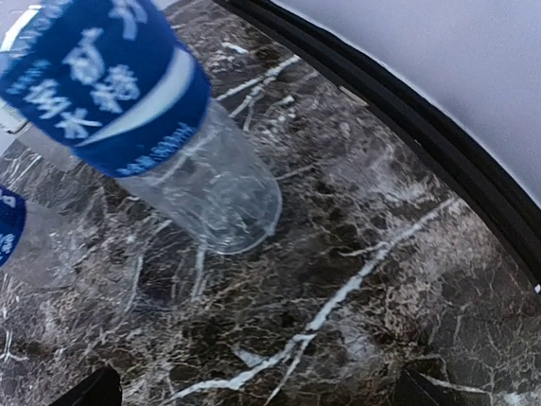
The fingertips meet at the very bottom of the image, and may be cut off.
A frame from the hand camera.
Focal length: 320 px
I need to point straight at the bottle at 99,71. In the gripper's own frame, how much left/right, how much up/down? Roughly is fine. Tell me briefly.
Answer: Go 2 inches left and 4 inches up.
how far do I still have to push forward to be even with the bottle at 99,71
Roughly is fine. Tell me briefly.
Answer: 1 inch along the approach axis.
